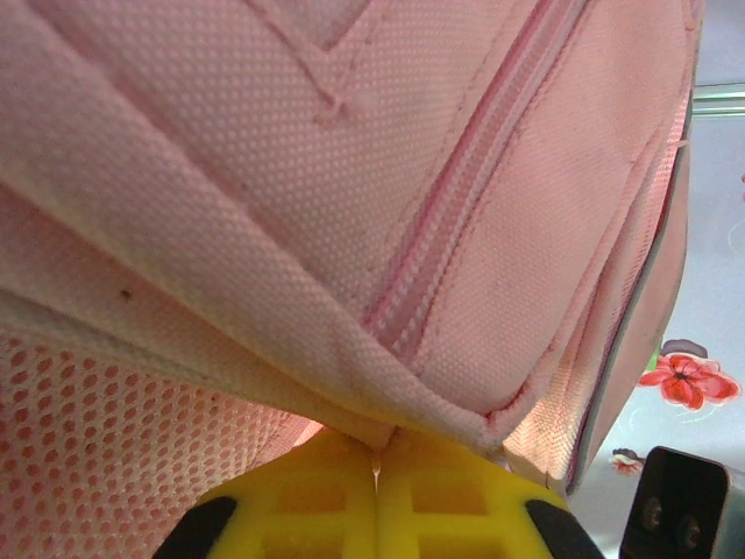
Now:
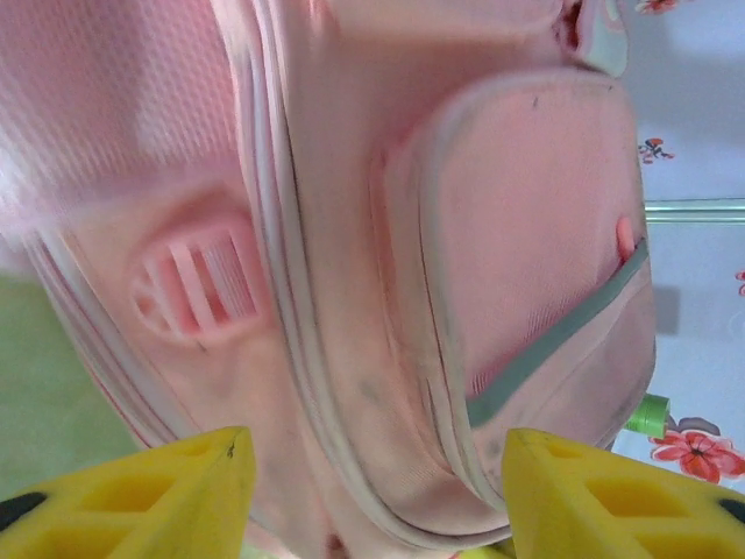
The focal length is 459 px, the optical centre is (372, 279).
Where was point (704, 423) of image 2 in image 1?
[691, 345]
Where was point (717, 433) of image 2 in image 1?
[704, 356]
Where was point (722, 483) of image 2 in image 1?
[704, 408]
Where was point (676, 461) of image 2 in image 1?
[657, 386]
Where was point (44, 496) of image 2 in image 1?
on the gripper
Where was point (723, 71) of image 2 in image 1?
out of view
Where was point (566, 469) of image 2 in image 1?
on the gripper
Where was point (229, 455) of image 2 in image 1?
on the gripper
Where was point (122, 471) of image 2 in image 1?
on the gripper
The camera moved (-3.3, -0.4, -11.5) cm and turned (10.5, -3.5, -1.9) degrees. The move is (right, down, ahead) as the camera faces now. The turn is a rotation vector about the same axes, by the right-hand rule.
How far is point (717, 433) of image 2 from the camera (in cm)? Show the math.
Match in image 1: (704, 356)
Lens distortion: small
Without the rotation = (704, 356) rotated by (-10.5, 3.5, 1.9) degrees = (764, 466)
Disparity in x = 764 - 717 = 47 px
Pixels from centre = 764 - 372 = 392 px
Depth = (focal length * move right - pixels from centre * move ahead) / disparity = (459 * (-3.3) - 392 * (-11.5)) / 47 = (-1514.7 - (-4508)) / 47 = 2993.3 / 47 = 63.7 cm
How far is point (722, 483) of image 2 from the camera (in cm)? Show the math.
Match in image 1: (704, 408)
Lens distortion: small
Without the rotation = (704, 408) rotated by (-10.5, 3.5, 1.9) degrees = (771, 528)
Disparity in x = 771 - 722 = 49 px
Pixels from centre = 771 - 372 = 399 px
Depth = (focal length * move right - pixels from centre * move ahead) / disparity = (459 * (-3.3) - 399 * (-11.5)) / 49 = (-1514.7 - (-4588.5)) / 49 = 3073.8 / 49 = 62.7 cm
